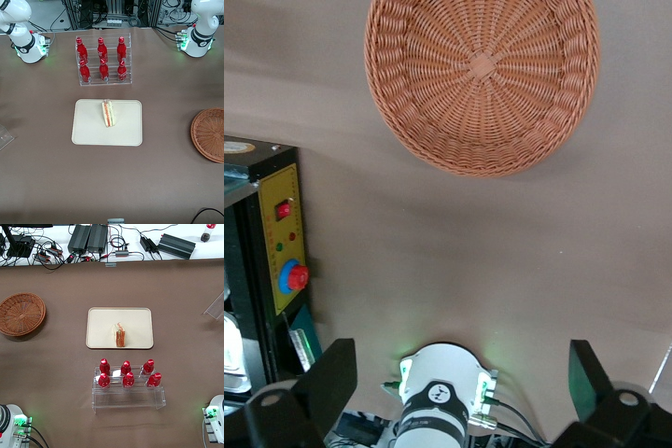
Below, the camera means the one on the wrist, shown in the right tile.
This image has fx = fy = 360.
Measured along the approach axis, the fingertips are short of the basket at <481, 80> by 36.8 centimeters.
